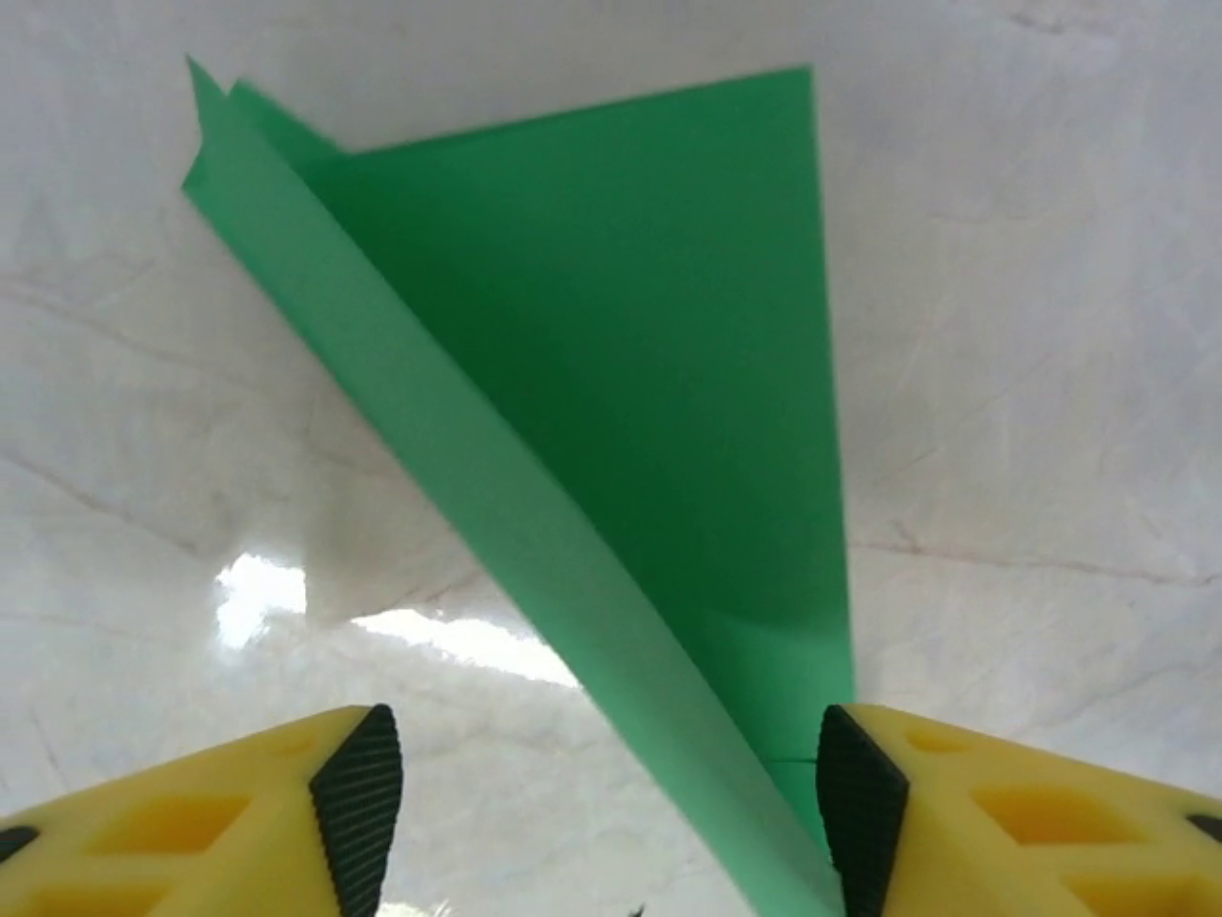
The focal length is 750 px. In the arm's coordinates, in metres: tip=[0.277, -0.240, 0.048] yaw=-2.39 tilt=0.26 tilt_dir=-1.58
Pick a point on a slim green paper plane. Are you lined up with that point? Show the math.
Slim green paper plane: pixel (566, 306)
Spot straight below the gripper: (571, 628)
Offset right in the image ≈ 0.000 m
Offset up in the image ≈ 0.051 m
Image right, in the arm's axes = (cos(yaw), sin(yaw)) = (cos(-2.39), sin(-2.39)) = (-0.731, -0.683)
Image up, in the arm's axes = (-sin(yaw), cos(yaw)) = (0.683, -0.731)
Move = offset right × image right + offset up × image up = 0.000 × (-0.731, -0.683) + 0.051 × (0.683, -0.731) = (0.035, -0.037) m
Goal = tip + move = (0.277, -0.240) + (0.035, -0.037) = (0.312, -0.277) m
Distance to move = √(0.035² + (-0.037)²) = 0.051 m
Lined up (within 0.02 m)? 0.051 ≥ 0.02, so no
